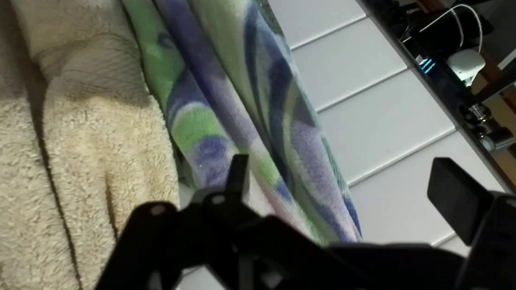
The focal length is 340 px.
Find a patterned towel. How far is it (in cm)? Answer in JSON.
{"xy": [278, 105], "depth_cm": 20.2}
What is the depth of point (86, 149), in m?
0.200
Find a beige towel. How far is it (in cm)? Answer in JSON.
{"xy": [102, 152], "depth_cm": 20.4}
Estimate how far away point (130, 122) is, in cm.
21.3
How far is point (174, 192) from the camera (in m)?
0.225
